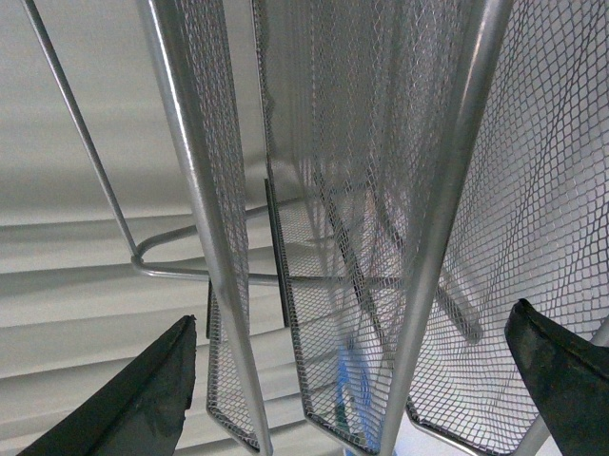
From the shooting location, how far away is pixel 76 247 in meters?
0.45

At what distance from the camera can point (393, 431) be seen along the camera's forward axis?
15.5 centimetres

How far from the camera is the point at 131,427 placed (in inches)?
2.72

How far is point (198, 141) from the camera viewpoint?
82mm

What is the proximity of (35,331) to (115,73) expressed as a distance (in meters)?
0.39

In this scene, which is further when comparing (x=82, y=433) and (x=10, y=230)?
(x=10, y=230)

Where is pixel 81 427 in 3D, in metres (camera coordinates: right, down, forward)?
(-0.038, 0.033, 0.064)

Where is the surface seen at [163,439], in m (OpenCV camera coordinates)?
(-0.030, 0.044, 0.080)

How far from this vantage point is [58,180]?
43.2 centimetres

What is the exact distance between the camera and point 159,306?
0.53m

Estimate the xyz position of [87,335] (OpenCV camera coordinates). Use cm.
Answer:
(-32.6, 15.5, 56.2)

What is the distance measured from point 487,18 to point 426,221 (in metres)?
0.04

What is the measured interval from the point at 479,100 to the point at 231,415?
0.21 meters

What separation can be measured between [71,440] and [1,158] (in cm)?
47.8

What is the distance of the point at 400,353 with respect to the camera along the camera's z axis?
0.12m

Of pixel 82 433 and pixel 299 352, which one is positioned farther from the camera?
pixel 299 352

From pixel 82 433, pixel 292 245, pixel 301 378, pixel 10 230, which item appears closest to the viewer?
pixel 82 433

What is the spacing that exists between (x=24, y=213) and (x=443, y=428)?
1.584 feet

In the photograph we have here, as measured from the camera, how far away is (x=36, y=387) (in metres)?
0.60

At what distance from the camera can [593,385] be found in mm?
74

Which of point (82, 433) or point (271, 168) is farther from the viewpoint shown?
point (271, 168)

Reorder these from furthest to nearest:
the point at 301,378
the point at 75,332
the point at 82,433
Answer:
the point at 75,332 → the point at 301,378 → the point at 82,433

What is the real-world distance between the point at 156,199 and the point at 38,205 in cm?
13.0
